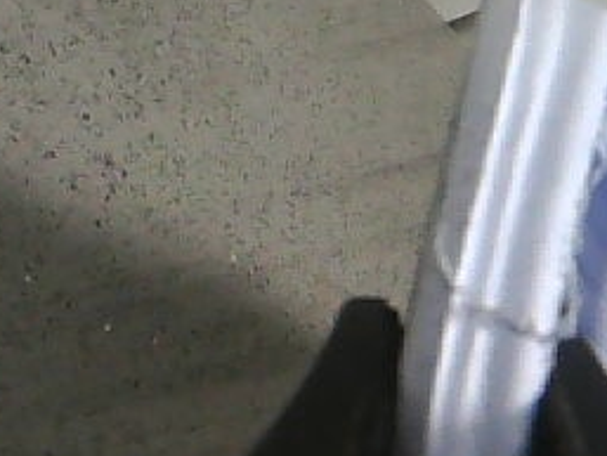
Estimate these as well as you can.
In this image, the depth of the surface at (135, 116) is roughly 16.7 in.
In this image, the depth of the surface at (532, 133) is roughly 4.0 in.
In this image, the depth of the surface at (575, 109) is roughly 4.1 in.
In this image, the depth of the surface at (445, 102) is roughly 29.0 in.
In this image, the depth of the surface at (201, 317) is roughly 17.2 in.
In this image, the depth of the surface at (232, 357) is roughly 17.7 in.
